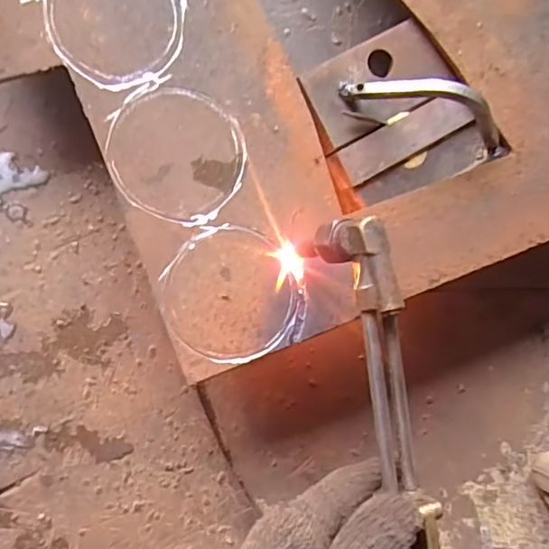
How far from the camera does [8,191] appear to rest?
0.392 meters

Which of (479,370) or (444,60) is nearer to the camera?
(444,60)

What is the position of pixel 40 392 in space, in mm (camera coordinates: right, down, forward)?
(-173, 87, 393)

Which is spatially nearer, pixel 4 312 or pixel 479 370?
pixel 4 312

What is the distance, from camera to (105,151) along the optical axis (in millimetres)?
357

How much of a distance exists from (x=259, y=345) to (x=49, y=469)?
0.184 metres

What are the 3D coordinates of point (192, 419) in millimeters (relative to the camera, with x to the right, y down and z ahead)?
(-64, 114, 419)

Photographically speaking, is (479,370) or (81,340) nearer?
(81,340)

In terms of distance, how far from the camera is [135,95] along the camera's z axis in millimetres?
360

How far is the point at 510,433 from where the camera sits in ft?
1.586

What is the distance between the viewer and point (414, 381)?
466 mm

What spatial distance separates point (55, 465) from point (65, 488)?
0.063ft

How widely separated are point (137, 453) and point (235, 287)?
0.511 ft

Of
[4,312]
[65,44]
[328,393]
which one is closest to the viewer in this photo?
[65,44]

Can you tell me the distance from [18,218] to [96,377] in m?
0.131

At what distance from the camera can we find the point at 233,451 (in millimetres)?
436

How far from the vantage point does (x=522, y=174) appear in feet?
1.324

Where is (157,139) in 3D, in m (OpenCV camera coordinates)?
(-0.079, -0.092, 0.362)

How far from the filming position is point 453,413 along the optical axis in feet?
1.550

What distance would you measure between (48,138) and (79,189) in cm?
4.2

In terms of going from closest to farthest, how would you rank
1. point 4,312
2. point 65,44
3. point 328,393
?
point 65,44, point 4,312, point 328,393

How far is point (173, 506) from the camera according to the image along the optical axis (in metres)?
0.414

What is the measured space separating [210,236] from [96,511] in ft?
0.742
